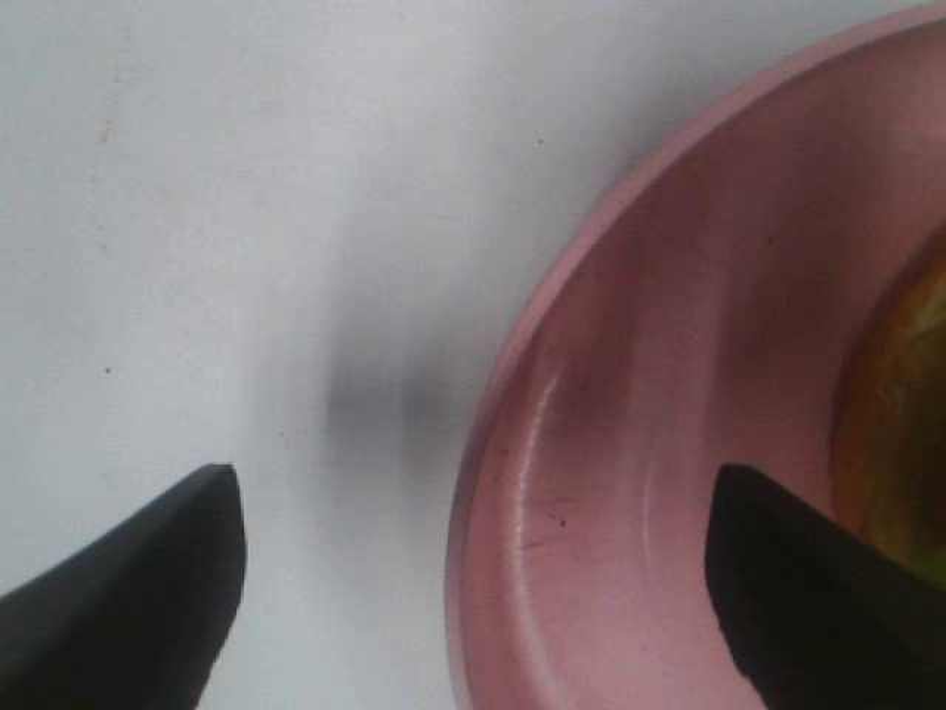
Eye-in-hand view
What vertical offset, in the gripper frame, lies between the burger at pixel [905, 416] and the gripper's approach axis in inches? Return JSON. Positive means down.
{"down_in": -0.1}
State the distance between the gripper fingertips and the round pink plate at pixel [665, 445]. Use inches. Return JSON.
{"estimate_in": 2.2}
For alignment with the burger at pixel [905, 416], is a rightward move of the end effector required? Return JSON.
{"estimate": true}
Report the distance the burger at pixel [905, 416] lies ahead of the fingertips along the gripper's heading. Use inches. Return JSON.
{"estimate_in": 1.1}
